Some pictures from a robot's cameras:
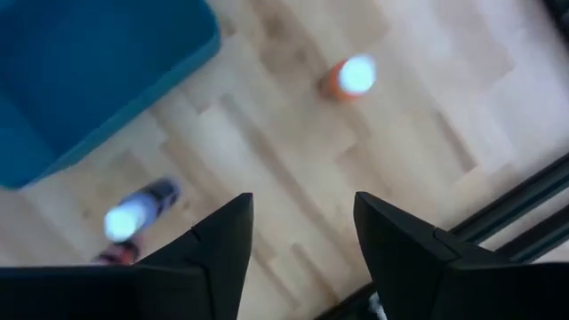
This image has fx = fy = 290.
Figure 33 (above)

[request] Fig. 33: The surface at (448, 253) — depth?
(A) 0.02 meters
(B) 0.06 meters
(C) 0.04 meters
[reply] B
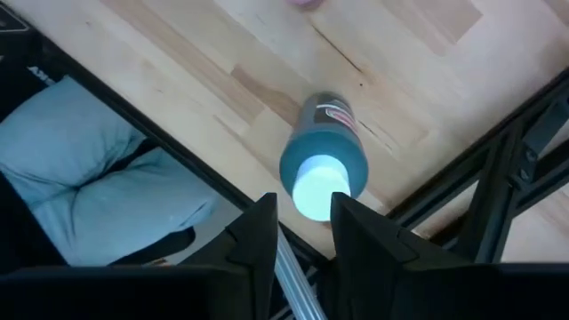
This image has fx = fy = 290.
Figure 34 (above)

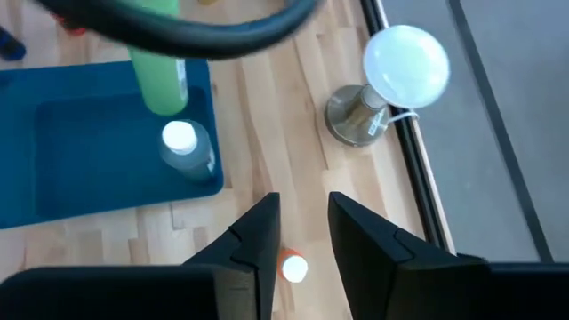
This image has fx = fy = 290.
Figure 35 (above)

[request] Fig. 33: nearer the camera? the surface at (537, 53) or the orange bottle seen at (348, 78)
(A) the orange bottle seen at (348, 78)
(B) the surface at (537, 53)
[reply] A
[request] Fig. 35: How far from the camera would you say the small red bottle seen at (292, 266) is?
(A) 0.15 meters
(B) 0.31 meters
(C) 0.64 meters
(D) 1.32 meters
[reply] B
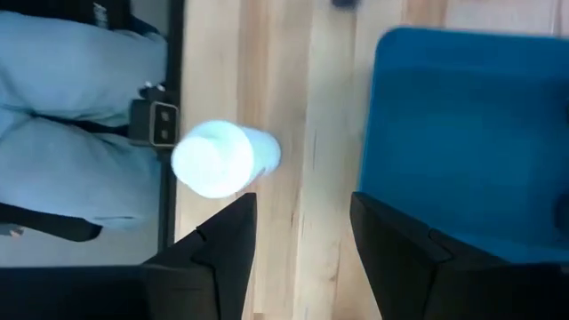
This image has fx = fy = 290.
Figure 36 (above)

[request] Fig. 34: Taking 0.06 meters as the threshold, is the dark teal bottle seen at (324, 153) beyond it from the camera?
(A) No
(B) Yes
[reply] B
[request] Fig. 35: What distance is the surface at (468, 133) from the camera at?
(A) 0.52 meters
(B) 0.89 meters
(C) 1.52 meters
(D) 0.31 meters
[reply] C
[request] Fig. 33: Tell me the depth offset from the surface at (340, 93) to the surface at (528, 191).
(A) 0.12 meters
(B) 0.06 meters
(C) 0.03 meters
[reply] B
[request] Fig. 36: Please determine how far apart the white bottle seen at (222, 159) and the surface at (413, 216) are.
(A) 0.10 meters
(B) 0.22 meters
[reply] B
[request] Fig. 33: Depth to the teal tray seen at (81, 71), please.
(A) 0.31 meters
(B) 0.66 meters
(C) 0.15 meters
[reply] A
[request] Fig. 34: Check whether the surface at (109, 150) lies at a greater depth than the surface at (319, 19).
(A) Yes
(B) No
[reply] A
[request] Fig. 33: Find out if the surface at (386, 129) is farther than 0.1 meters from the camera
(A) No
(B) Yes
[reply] B
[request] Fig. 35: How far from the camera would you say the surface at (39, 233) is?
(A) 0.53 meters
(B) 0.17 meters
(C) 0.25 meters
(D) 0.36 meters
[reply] D
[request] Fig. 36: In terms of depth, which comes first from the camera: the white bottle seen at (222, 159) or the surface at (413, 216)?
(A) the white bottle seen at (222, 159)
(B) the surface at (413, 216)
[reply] A
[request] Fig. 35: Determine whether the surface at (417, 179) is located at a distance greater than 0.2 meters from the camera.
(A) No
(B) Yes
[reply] B
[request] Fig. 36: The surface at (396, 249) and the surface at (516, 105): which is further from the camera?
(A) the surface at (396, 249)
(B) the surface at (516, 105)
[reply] B
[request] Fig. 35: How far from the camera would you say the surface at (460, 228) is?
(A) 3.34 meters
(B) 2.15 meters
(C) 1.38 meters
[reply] C
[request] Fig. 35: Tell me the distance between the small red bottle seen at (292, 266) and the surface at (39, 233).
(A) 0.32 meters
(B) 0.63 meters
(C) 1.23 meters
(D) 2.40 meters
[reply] A
